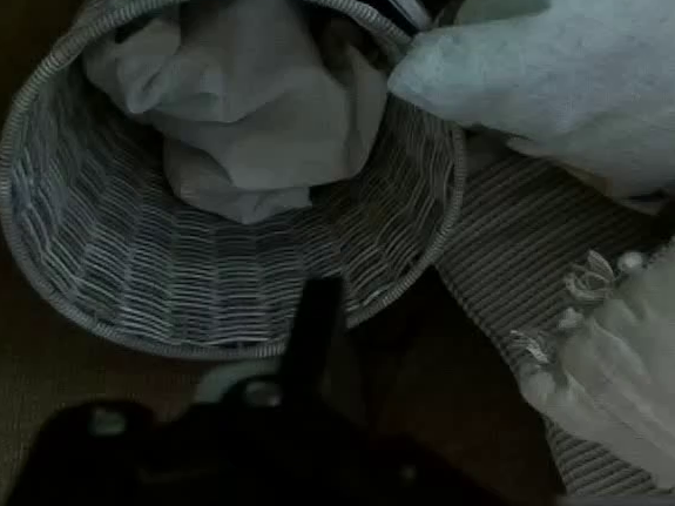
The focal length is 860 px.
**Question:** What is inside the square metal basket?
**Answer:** The basket is round and woven; it holds cloth.

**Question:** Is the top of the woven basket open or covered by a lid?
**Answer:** The top of the basket is open, with no lid on it.

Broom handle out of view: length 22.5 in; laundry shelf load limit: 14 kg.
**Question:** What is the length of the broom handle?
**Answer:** The broom handle is 22.5 in long.

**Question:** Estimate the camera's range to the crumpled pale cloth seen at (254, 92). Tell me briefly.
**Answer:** 0.612 m or so.

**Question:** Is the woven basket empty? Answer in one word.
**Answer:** No

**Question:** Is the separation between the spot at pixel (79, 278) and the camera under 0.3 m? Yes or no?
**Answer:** No

